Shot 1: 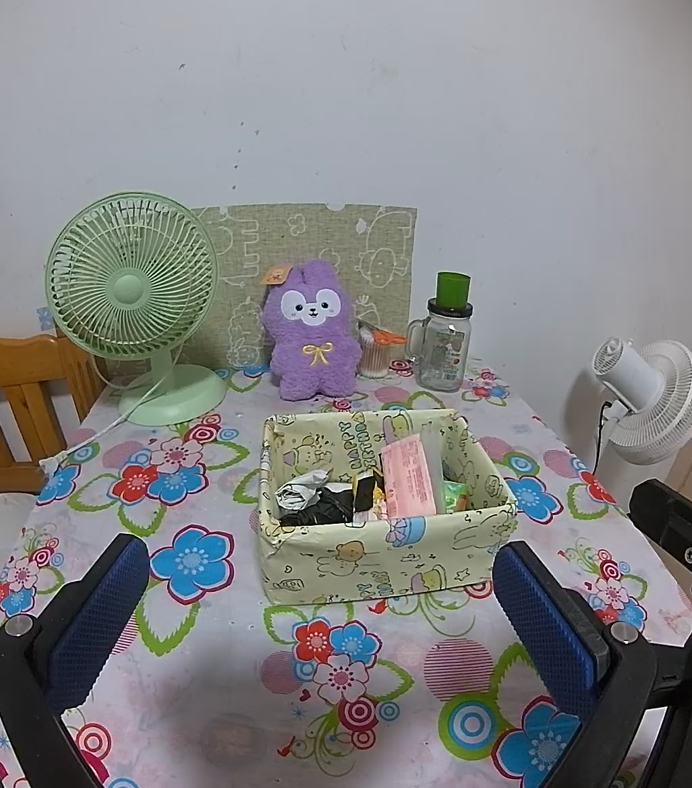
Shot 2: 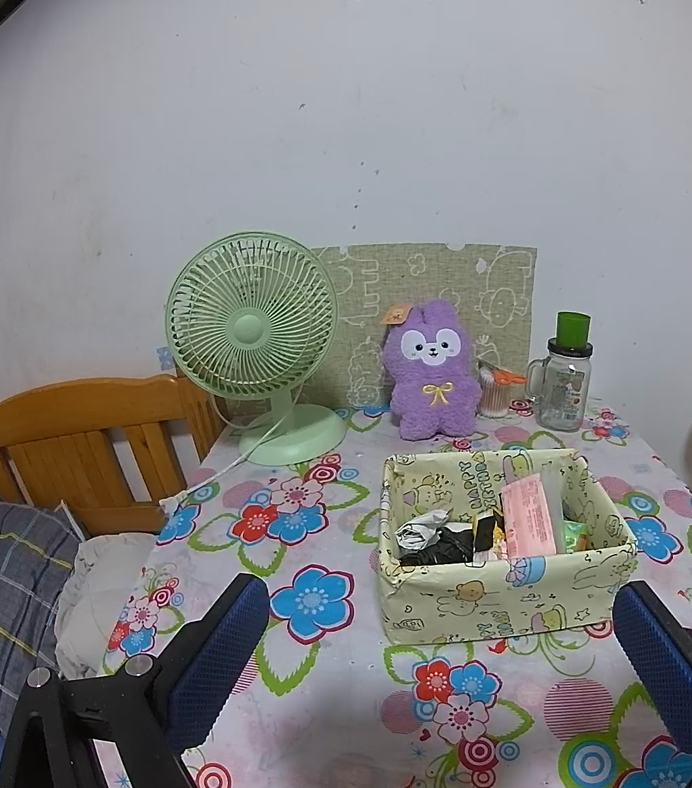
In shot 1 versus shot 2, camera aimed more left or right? right
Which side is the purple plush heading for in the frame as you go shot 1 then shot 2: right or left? right
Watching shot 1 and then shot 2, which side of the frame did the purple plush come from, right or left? left
